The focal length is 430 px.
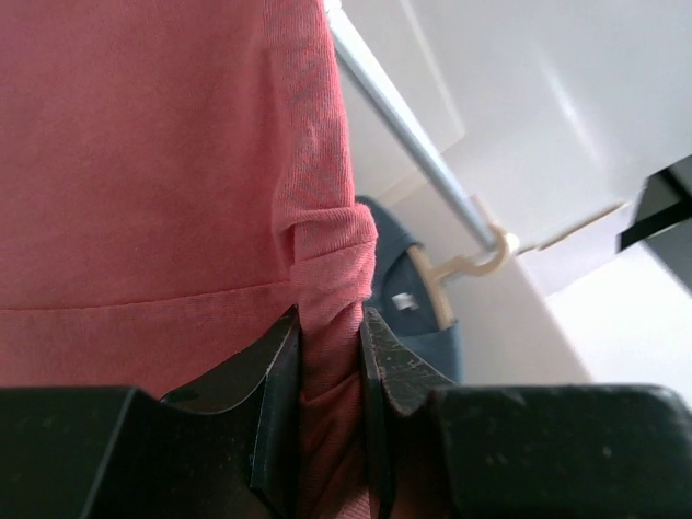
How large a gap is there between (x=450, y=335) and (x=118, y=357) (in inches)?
19.06

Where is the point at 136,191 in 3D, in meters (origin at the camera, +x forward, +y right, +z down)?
(0.160, -0.078, -0.025)

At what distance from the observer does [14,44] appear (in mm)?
170

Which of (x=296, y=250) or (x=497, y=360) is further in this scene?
(x=497, y=360)

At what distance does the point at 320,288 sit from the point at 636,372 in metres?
1.854

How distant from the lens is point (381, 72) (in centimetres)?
31.6

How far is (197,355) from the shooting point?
0.153 m

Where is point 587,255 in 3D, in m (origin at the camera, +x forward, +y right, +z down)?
(1.631, 0.929, -0.014)

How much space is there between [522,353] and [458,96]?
0.460 meters

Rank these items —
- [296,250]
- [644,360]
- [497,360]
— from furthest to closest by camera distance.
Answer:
[644,360] > [497,360] > [296,250]

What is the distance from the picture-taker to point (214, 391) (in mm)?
75

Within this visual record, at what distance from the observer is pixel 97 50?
0.161 metres

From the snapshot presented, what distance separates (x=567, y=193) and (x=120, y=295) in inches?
50.72

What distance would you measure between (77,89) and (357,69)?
0.194 m

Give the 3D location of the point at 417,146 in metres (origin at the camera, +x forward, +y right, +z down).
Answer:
(0.382, 0.064, -0.101)

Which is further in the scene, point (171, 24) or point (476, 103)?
point (476, 103)

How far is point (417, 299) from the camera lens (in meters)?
0.635

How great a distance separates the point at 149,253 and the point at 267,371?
0.314 ft

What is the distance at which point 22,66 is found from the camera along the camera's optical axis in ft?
0.546

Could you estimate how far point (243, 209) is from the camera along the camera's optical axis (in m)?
0.153

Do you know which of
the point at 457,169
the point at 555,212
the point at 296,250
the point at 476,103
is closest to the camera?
the point at 296,250

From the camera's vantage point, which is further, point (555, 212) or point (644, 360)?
point (644, 360)

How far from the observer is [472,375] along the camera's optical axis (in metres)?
0.723
